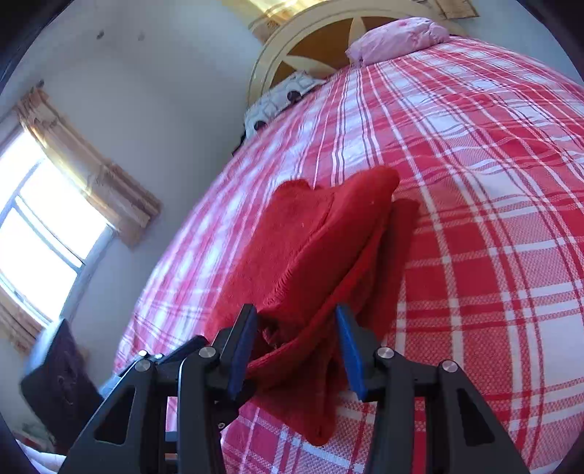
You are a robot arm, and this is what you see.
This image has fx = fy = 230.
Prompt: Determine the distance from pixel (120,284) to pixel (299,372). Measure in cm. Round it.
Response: 166

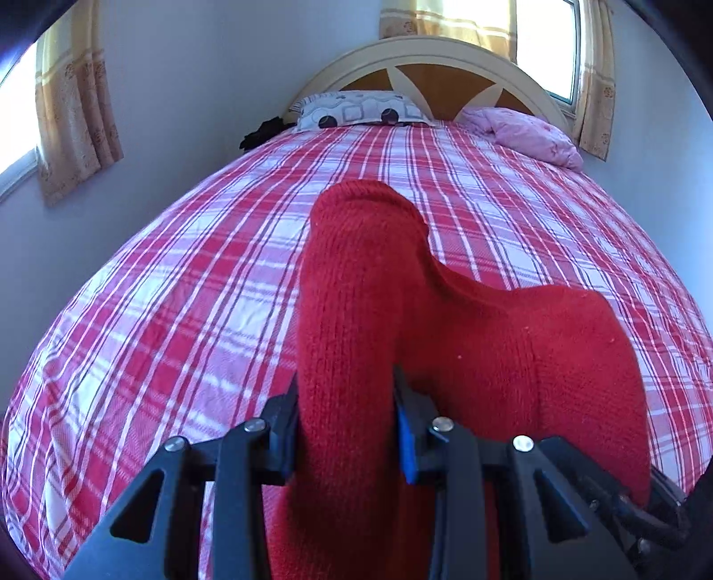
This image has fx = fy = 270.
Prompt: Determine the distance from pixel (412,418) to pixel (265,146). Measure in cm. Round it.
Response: 100

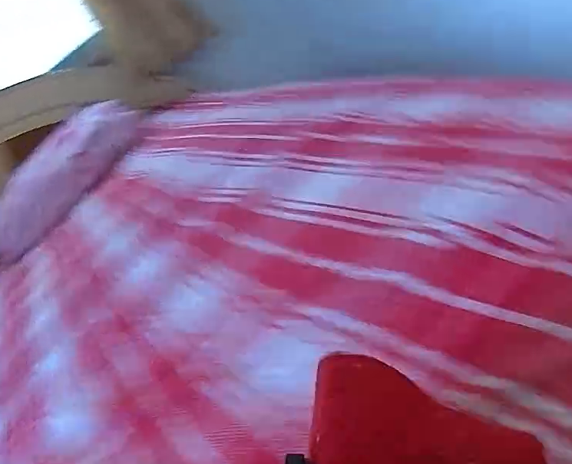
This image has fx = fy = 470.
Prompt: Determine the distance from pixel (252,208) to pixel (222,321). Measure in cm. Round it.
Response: 16

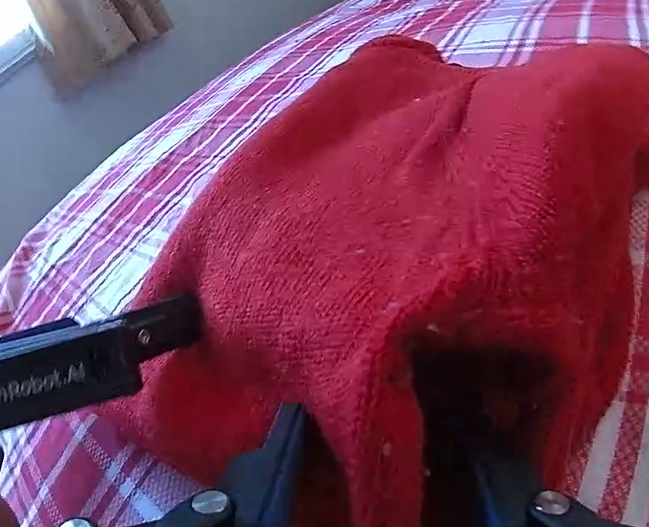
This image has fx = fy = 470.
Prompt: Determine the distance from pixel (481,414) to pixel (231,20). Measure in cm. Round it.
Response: 170

